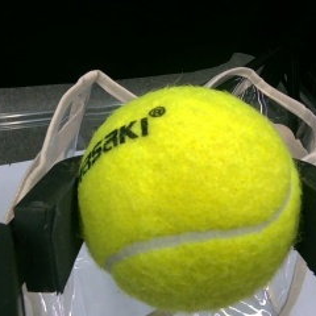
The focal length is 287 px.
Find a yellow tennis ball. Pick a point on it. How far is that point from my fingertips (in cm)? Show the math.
Where the fingertips would meet: at (180, 174), depth ≈ 11.2 cm
Yellow tennis ball: at (188, 198), depth ≈ 6.3 cm
Ahead = object depth − fingertip depth = 6.3 − 11.2 = -4.9 cm
Right of the fingertips ≈ -0.2 cm
Down from the fingertips ≈ 0.2 cm
Total distance = √(ahead² + right² + down²) = √((-4.9)² + (-0.2)² + 0.2²) = 4.9 cm
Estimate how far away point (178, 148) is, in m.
0.066
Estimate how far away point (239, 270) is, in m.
0.065
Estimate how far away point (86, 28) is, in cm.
112.8
